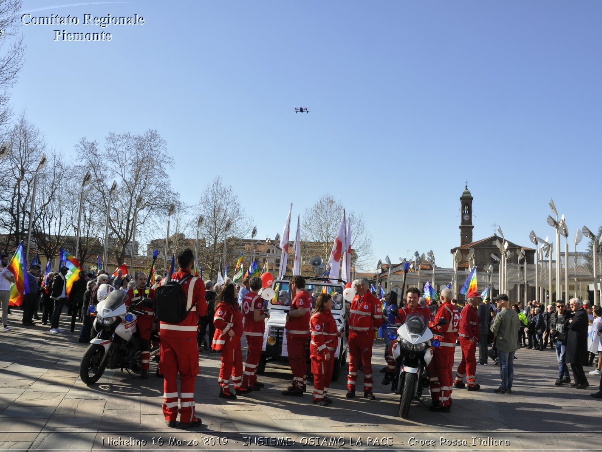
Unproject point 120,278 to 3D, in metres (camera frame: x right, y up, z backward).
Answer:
(-4.97, -1.45, -14.71)

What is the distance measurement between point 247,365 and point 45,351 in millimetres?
5366

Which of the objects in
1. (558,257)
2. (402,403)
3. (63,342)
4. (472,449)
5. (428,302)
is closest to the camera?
(472,449)

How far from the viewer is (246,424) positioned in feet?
22.0

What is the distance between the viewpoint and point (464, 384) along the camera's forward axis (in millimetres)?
11621

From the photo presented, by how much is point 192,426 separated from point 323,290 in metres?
4.35

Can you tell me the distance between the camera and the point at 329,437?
6.39 m

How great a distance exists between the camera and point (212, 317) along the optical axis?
14.1 meters

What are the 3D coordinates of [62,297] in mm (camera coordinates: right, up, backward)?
(-6875, -2056, -15421)

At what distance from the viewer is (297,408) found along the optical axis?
25.9 feet

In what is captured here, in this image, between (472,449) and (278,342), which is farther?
(278,342)

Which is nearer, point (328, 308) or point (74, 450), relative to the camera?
point (74, 450)

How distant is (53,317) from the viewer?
15337 millimetres

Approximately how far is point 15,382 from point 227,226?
44682mm

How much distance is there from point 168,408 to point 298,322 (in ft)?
9.86

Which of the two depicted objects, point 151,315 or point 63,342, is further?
point 63,342

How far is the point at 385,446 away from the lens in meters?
6.17

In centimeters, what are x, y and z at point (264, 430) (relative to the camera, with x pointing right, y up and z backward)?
(-44, -249, -647)

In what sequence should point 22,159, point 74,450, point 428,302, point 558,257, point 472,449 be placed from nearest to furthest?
point 74,450
point 472,449
point 428,302
point 558,257
point 22,159

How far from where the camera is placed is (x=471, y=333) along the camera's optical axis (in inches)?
424

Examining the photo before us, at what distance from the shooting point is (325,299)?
8.60 m

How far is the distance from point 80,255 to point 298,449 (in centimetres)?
5748

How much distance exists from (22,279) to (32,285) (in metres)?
0.75
